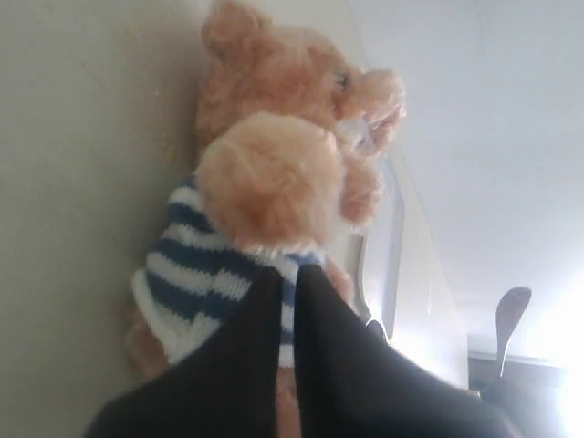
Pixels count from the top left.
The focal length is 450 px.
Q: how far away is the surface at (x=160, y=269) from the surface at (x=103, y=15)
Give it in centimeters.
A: Approximately 13.3 cm.
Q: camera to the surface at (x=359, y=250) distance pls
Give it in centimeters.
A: Approximately 60.8 cm.
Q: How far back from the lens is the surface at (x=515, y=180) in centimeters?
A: Approximately 87.2 cm.
